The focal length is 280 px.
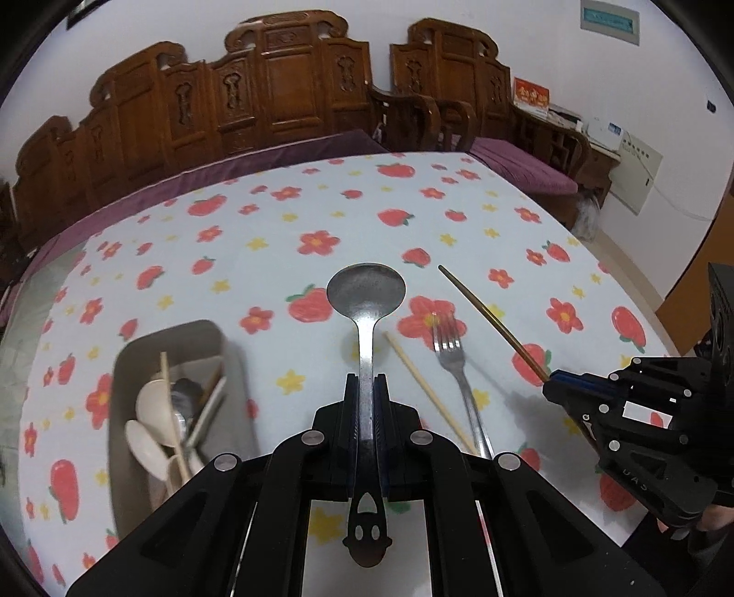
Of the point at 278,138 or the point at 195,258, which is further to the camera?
the point at 278,138

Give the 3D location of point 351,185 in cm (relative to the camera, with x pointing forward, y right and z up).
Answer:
(47.5, -2.8, 23.0)

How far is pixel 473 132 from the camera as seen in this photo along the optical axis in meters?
0.666

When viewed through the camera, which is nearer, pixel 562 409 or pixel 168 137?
pixel 562 409

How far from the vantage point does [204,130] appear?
852 mm

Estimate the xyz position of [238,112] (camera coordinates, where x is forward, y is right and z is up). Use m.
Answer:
(0.862, -0.531, 0.825)

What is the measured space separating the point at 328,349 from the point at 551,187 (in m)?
1.067

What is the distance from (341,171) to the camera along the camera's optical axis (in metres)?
0.519

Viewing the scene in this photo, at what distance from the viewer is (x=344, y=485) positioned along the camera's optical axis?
0.066m

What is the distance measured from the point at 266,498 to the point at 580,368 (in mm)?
323

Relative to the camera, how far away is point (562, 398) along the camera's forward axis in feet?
0.478

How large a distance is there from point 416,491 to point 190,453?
0.192 metres

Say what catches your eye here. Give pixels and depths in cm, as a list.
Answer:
- metal fork (452,354): 25.5 cm
- grey utensil tray (133,358): 19.4 cm
- metal spoon (366,294): 15.3 cm
- white cloth (321,202): 43.2 cm
- light wooden chopstick (427,391): 23.4 cm

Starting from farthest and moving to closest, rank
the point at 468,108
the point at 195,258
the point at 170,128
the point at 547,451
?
the point at 170,128
the point at 468,108
the point at 195,258
the point at 547,451

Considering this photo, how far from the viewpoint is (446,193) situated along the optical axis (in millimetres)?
468

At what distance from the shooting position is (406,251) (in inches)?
13.91

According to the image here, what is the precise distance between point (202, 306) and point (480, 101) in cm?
154.7

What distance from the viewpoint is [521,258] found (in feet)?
1.167
